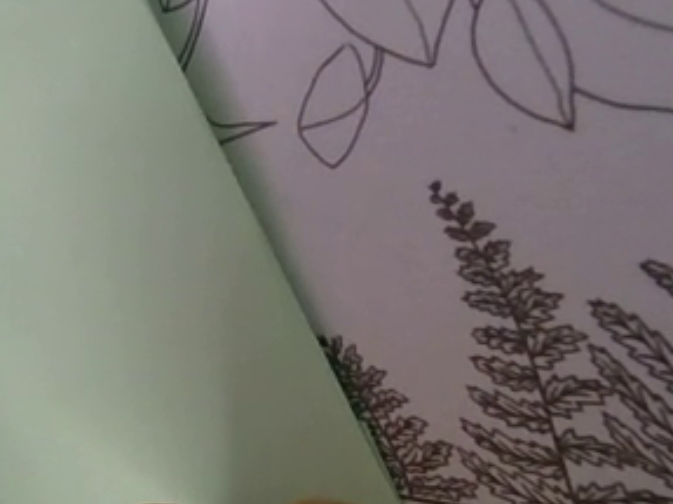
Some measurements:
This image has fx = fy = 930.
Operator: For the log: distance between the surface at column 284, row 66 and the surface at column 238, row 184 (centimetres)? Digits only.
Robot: 1.2
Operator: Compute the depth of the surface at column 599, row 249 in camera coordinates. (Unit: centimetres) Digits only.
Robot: 6.7
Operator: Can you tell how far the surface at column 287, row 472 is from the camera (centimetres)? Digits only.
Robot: 9.2
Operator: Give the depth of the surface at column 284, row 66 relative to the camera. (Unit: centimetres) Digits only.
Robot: 7.5
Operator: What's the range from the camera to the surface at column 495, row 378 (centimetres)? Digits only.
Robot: 7.5
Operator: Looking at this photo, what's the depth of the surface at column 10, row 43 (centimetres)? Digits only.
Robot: 9.1
